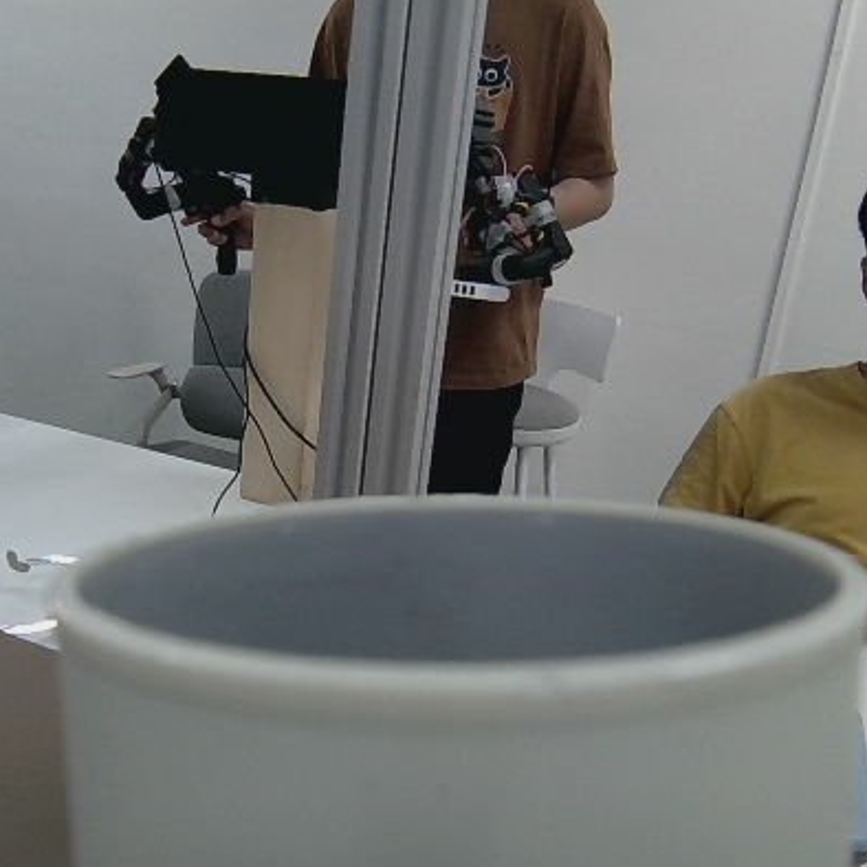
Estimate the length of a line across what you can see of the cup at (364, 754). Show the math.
True span ~ 9.5 cm
Edge pixels: (67, 754), (854, 754)
Span in pixels = 854 - 67 = 787 px
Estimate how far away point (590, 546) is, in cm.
18.1
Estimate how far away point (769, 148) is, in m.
2.18
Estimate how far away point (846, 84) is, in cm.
209.0
